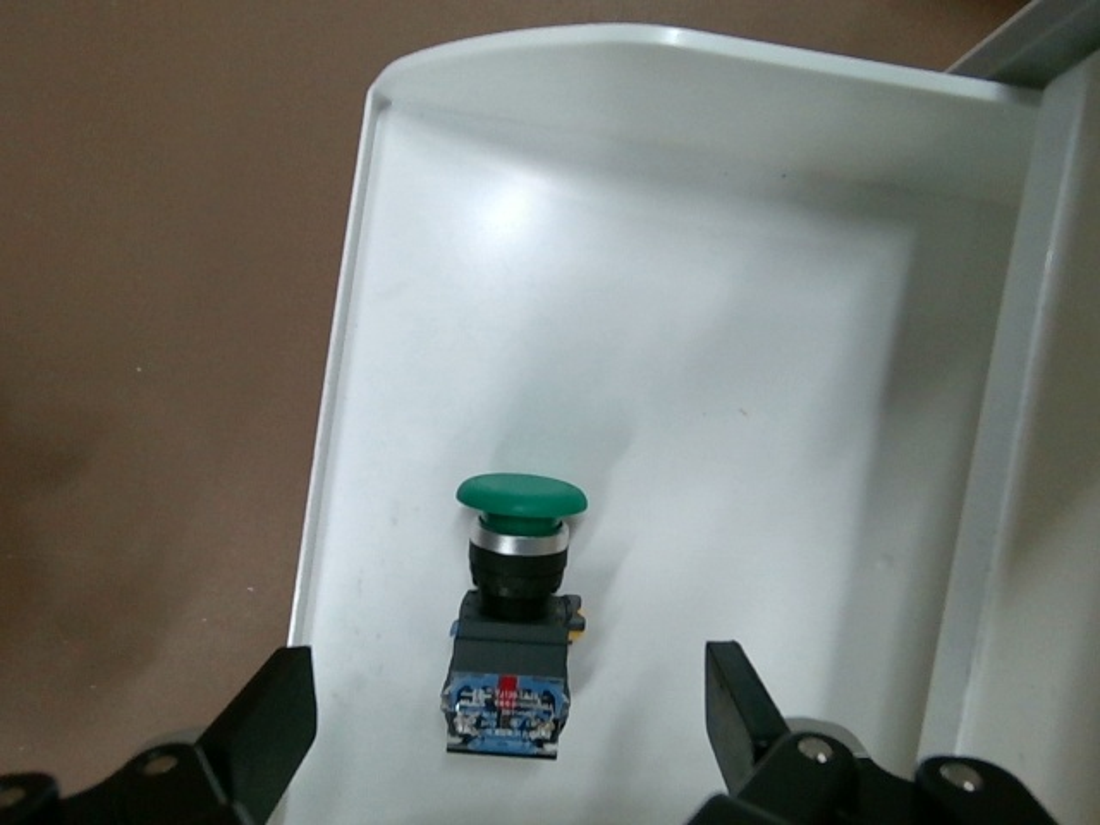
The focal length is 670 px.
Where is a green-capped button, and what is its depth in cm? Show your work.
Location: (518, 502)
Opposite edges: (464, 504), (586, 504)
Apparent size = 586 - 464 = 122 px
Real size ~ 3.4 cm
Distance = focal length * real size / apparent size = 670 * 3.4 / 122 = 18.7 cm
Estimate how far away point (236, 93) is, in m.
0.287
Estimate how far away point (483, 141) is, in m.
0.212
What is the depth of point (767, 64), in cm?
15.7
